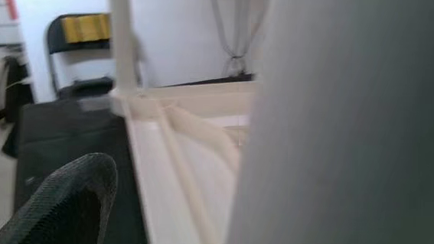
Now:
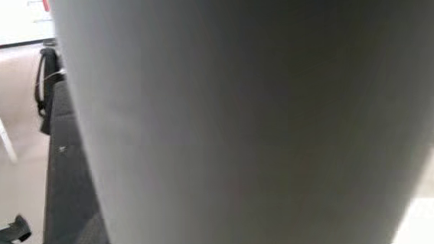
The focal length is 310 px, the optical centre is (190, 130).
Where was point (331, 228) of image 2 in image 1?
out of view
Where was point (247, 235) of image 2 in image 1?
out of view
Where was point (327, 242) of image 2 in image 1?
out of view
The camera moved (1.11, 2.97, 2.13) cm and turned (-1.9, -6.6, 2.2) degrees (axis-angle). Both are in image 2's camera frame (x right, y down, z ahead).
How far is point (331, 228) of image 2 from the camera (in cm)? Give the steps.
Same point in image 1: out of view, so can't triangulate
Estimated depth ≈ 5.0 cm
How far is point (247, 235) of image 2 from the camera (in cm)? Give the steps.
Same point in image 1: out of view, so can't triangulate
Estimated depth ≈ 5.1 cm
